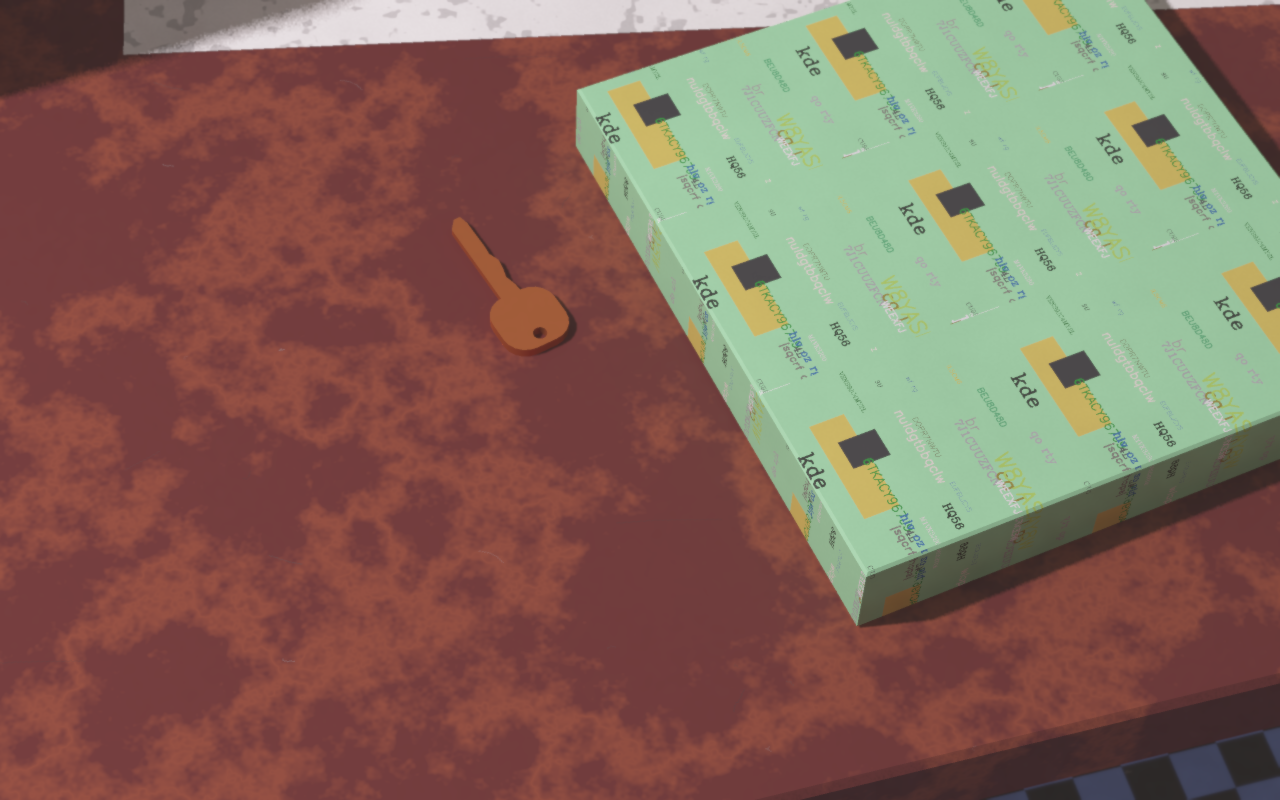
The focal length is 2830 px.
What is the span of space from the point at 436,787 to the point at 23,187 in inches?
9.00

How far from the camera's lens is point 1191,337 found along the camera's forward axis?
2.505 feet

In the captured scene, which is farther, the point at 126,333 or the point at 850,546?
the point at 126,333

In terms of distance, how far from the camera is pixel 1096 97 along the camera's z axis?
2.664 ft

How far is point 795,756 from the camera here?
0.716 m

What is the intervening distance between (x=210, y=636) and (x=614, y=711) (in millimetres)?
106

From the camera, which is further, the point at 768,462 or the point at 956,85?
the point at 956,85

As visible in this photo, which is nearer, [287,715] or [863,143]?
[287,715]

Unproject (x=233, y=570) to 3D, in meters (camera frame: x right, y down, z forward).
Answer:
(-0.107, 0.045, 0.742)

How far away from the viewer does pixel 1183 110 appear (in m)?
0.810

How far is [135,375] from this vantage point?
2.550 feet

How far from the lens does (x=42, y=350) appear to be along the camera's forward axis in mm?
781

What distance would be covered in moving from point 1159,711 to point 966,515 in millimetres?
71

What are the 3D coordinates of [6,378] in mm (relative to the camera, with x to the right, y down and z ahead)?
(-174, -6, 775)

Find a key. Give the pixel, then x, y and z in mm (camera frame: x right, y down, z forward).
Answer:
[515, 303], at (-35, -27, 792)

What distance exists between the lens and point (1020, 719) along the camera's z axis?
0.724 meters

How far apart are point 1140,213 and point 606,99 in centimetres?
15.4

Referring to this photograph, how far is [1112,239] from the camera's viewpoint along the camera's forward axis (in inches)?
30.80
